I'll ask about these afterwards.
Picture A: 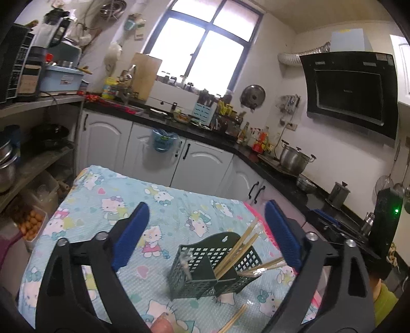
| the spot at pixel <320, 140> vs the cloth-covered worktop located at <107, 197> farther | The spot at pixel <320, 140>. |
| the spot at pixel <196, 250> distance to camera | 272 mm. |
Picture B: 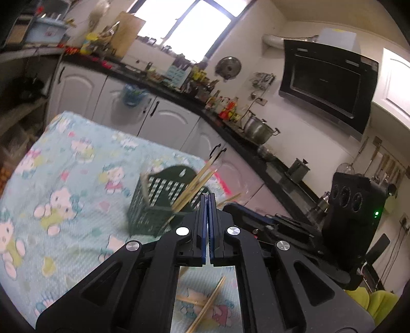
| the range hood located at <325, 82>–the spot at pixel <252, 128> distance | 723 mm. |
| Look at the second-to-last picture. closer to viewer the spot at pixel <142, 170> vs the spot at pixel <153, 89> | The spot at pixel <142, 170>. |
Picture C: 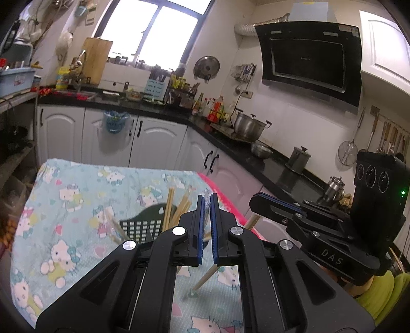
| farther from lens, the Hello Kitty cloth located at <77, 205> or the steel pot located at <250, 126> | The steel pot. |
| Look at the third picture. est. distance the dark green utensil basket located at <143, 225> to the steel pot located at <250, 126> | 954 mm. |
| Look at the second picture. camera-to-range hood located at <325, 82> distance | 803 mm. |
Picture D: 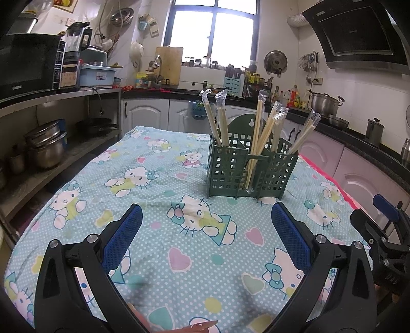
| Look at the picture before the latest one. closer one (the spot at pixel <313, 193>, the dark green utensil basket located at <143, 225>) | The dark green utensil basket located at <143, 225>. |
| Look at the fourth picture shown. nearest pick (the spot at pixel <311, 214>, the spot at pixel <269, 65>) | The spot at pixel <311, 214>. |
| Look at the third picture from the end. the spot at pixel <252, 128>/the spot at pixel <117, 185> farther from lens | The spot at pixel <252, 128>. |
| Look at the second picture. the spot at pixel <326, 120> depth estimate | 944 mm. |
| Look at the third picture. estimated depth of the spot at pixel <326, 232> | 86 mm. |
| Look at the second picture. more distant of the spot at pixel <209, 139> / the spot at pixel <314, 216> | The spot at pixel <209, 139>. |
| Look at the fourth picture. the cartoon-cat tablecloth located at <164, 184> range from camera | 321 mm. |
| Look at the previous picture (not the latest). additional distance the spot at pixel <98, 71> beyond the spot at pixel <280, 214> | 930 mm. |
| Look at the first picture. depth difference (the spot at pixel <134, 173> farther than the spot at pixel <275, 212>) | 1043 mm. |
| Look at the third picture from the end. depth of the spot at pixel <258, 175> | 731 mm. |
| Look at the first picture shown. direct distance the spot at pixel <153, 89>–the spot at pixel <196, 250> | 1555 mm. |
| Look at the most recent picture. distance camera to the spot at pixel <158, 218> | 233 mm. |
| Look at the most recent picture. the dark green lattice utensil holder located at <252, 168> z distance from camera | 290 mm. |
